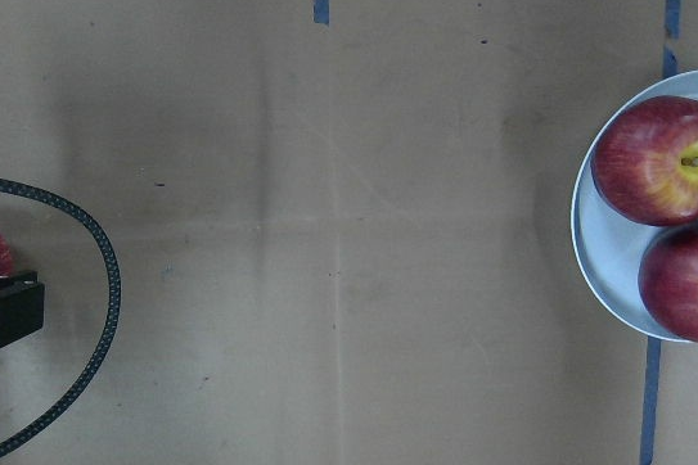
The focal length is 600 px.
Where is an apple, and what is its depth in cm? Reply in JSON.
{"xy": [660, 167], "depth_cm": 34.6}
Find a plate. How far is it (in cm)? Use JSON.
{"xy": [611, 244], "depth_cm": 41.7}
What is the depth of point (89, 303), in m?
0.427
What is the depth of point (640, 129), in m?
0.350
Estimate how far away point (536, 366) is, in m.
0.440
